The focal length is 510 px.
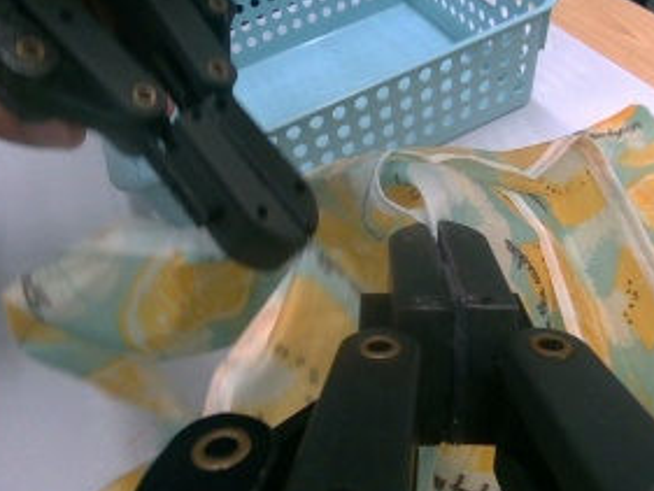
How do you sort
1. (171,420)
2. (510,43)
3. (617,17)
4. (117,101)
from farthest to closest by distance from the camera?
1. (617,17)
2. (510,43)
3. (171,420)
4. (117,101)

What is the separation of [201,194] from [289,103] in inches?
12.80

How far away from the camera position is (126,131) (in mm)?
119

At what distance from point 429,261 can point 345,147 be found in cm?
24.1

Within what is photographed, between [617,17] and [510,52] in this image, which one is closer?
[510,52]

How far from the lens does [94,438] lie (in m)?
0.296

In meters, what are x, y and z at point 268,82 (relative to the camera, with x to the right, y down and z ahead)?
(-0.050, -0.143, 0.451)

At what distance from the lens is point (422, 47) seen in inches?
17.03

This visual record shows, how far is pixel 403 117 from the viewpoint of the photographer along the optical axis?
12.71 inches

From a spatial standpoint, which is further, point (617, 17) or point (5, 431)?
point (617, 17)

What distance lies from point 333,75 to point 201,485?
42.2 cm

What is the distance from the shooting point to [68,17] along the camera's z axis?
0.383 feet

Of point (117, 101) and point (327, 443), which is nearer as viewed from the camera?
point (327, 443)

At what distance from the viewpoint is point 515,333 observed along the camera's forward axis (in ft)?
0.245

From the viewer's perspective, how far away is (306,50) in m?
0.468

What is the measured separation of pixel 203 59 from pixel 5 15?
39 mm

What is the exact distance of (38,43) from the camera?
0.368 feet

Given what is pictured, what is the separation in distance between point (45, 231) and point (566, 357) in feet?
1.377

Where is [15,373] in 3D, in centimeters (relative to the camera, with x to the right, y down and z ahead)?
(-19.0, 7.9, 33.6)

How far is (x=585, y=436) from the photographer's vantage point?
0.051m

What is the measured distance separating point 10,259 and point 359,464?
41.8 cm

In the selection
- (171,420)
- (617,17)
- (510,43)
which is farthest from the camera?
(617,17)

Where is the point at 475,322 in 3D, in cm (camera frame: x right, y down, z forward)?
(2.3, 1.2, 7.5)
